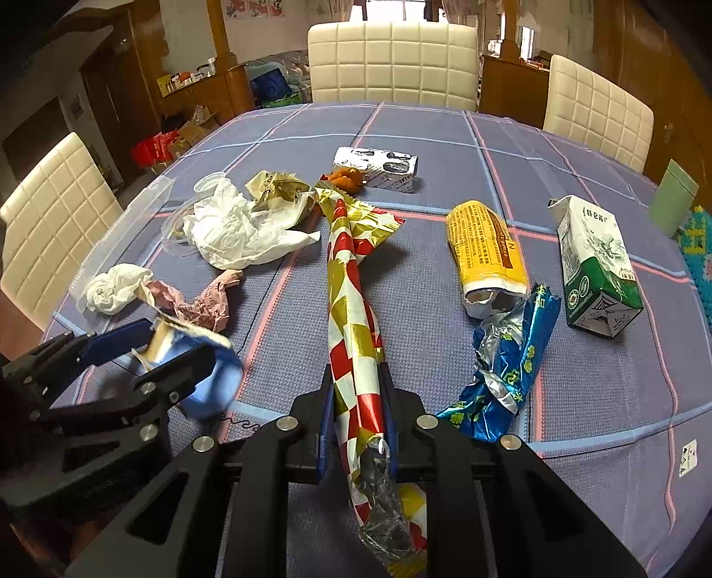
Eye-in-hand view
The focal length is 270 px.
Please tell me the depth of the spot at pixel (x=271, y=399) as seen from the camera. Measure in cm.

Somewhere near 13.0 centimeters.

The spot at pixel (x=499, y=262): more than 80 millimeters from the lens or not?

yes

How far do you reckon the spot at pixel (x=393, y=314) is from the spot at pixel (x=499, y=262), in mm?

Straight line: 67 millimeters.

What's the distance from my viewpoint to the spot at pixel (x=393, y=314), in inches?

I'd say 6.1 inches.

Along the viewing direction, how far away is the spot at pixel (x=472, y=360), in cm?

About 13.5 centimeters.

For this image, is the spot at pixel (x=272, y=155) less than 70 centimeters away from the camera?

yes

